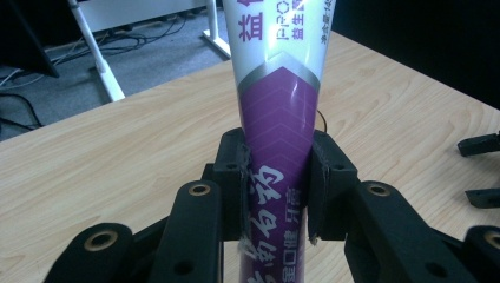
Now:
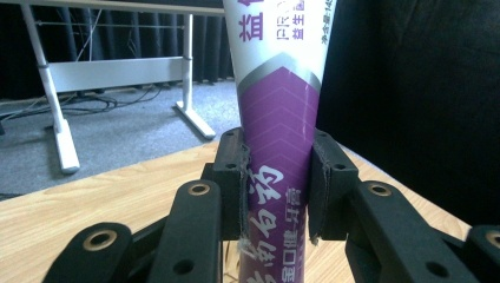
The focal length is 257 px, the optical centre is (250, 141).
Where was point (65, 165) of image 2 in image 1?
[115, 101]
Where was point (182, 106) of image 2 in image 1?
[209, 35]
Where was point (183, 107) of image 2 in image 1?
[210, 36]
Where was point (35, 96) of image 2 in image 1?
[73, 40]
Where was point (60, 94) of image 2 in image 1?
[95, 34]
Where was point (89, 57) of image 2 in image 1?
out of view
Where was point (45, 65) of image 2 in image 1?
[76, 5]
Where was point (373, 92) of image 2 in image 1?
out of view
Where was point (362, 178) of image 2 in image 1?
[390, 75]
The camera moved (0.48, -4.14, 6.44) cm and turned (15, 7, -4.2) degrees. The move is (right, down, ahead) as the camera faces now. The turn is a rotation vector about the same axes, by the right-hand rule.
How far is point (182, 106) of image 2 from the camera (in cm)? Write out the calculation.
In image 1: (209, 35)
Lens distortion: small
Corrected for the turn = (209, 35) rotated by (-15, -7, 4.2) degrees = (185, 102)
Disparity in y = 102 - 106 = -4 px, too small to triangulate
Estimated depth ≈ 181.0 cm
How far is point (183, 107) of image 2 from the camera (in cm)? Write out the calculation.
In image 1: (210, 36)
Lens distortion: small
Corrected for the turn = (210, 36) rotated by (-15, -7, 4.2) degrees = (186, 103)
Disparity in y = 103 - 107 = -4 px, too small to triangulate
Estimated depth ≈ 176.8 cm
